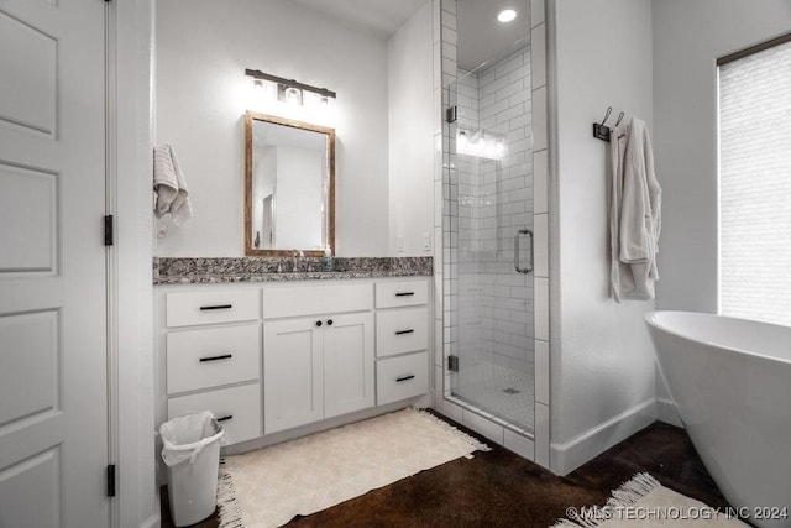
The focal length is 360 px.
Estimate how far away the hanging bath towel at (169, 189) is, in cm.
157.4
